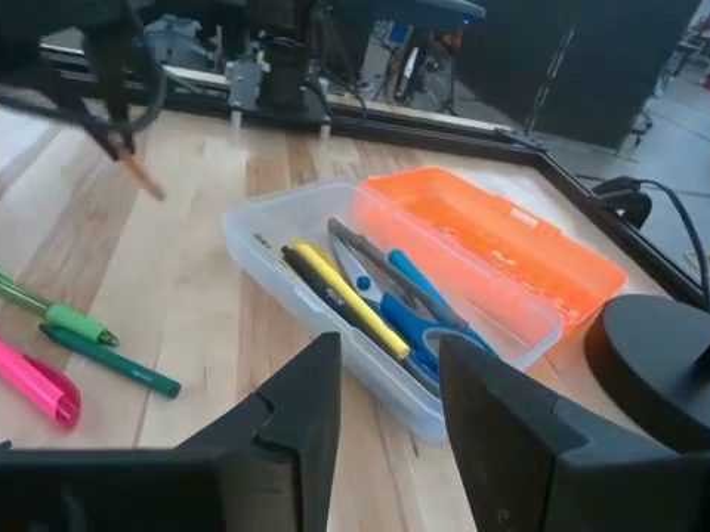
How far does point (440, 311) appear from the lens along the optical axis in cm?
32.4

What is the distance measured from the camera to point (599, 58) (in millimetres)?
3615

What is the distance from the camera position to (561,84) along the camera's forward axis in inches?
147.90

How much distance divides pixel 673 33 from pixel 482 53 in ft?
4.40

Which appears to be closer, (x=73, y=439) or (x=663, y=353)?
(x=73, y=439)

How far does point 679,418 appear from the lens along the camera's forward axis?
291 millimetres

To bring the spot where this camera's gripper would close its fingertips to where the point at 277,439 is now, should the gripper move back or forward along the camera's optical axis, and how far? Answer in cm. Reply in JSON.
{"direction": "back", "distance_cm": 4.9}

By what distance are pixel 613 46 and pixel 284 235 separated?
159.77 inches

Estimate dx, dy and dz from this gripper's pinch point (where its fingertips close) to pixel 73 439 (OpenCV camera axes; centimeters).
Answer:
(-13.6, 5.9, 10.4)

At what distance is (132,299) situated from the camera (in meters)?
0.29

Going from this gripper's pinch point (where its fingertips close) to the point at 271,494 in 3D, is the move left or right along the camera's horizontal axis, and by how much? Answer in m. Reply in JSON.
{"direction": "left", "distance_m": 0.017}

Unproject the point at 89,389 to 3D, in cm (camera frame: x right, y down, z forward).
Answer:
(-13.3, 6.2, 23.7)

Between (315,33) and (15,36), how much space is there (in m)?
0.35

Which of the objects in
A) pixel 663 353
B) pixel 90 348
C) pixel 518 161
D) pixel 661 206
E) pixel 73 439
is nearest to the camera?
pixel 73 439

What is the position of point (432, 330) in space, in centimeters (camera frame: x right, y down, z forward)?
(4.9, 4.1, 30.5)

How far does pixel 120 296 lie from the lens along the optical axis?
295 mm

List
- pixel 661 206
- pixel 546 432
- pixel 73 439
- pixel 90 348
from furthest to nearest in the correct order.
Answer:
pixel 661 206, pixel 90 348, pixel 73 439, pixel 546 432

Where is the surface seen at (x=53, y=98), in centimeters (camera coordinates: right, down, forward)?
(-17.3, -9.6, 27.2)

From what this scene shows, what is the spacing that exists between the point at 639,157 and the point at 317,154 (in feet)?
14.20

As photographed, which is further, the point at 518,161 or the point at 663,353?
the point at 518,161

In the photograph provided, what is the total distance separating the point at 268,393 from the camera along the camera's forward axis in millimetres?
74

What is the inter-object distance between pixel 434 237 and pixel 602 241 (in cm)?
27.0

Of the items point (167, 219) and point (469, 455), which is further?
point (167, 219)

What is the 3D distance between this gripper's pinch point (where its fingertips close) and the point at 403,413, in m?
0.16

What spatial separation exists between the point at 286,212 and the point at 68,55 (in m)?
0.39

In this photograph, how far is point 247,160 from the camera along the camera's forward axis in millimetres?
495

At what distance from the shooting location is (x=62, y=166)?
15.92 inches
